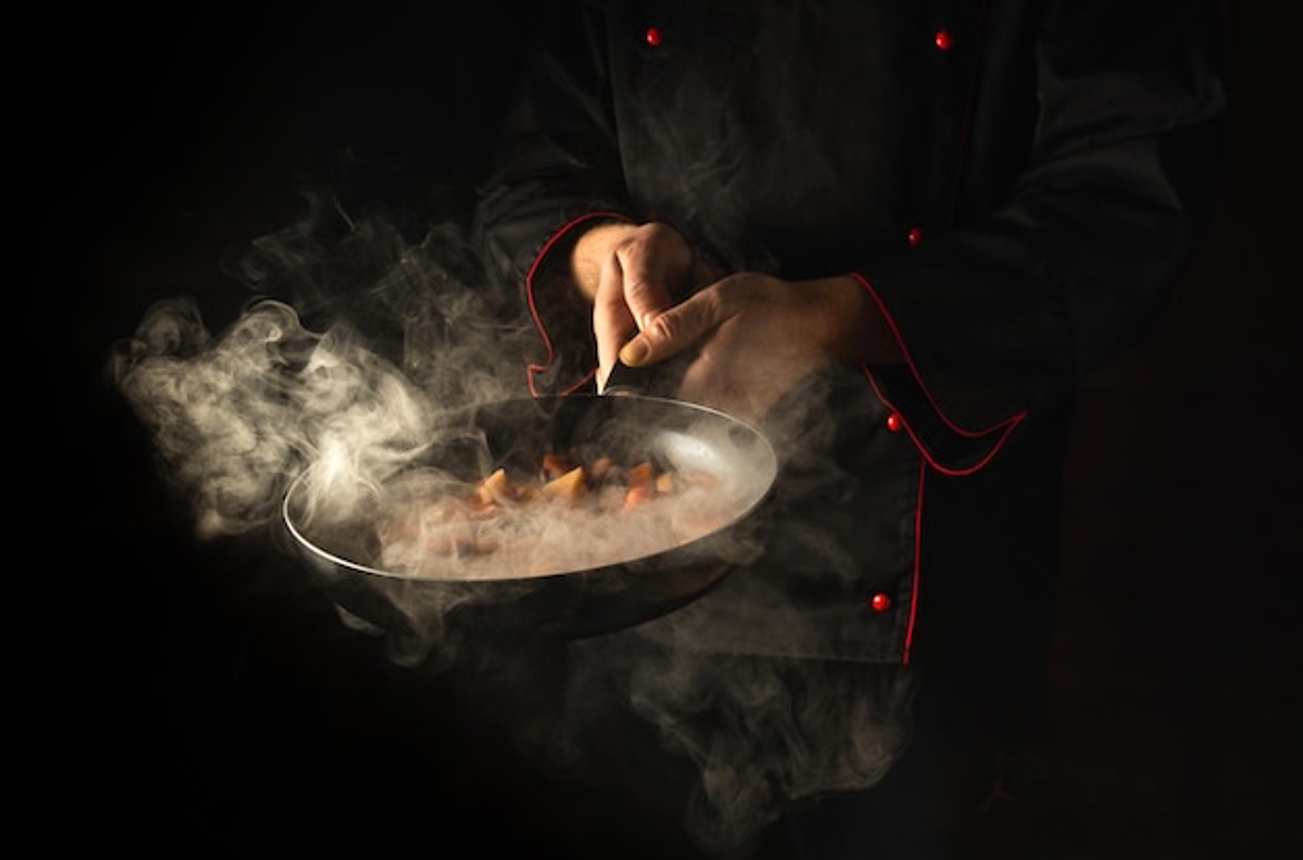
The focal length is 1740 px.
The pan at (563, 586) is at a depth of 0.9 metres.
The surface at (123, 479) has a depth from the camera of 1.3 metres.
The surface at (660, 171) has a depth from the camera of 1.3 metres.
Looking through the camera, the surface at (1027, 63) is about 1.2 metres away.
